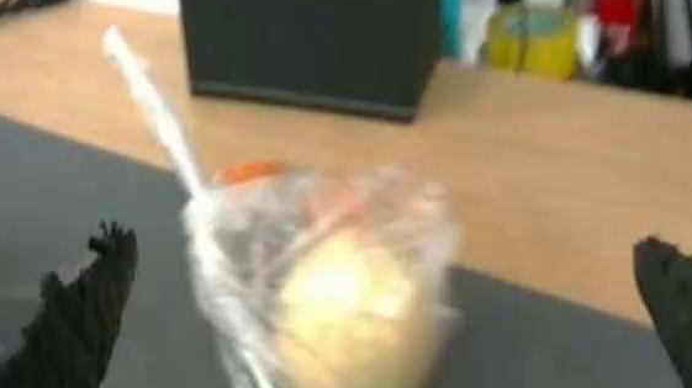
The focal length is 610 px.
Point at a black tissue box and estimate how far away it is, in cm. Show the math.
Pixel: (328, 25)
Edge pixels: (181, 14), (439, 20)
Size in pixels = sqrt((439 - 181)^2 + (20 - 14)^2) = 258 px
Actual size: about 21.6 cm
Depth = focal length * actual size / size in pixels = 610 * 21.6 / 258 = 51.1 cm
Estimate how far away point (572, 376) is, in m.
0.290
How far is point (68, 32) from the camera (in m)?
0.674
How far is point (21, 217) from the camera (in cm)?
40.9
